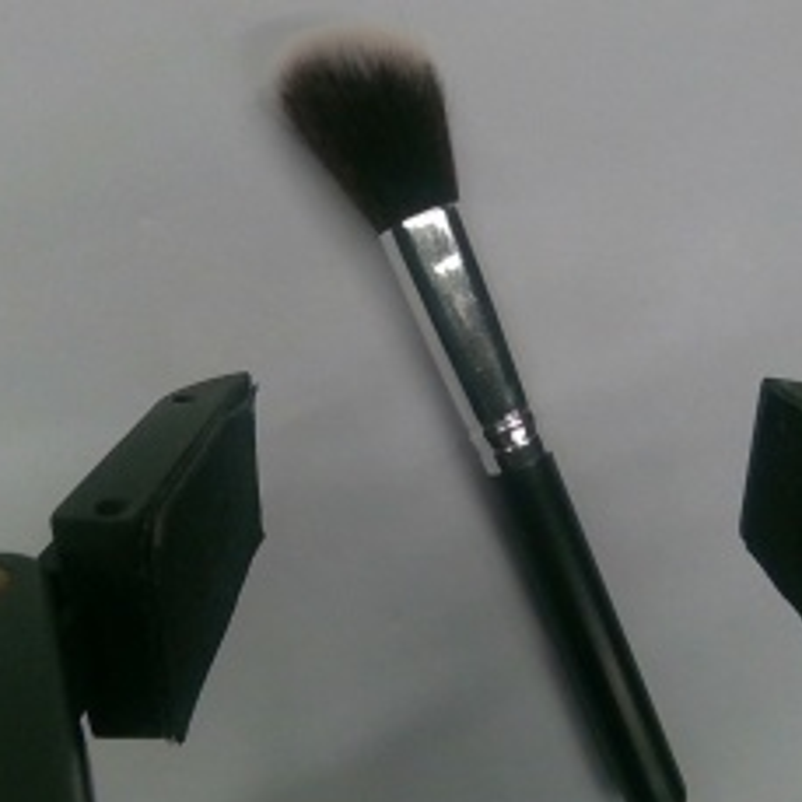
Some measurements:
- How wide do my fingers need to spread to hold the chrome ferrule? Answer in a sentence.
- It's about 12 mm across.
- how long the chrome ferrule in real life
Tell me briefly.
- Estimated 46 mm.
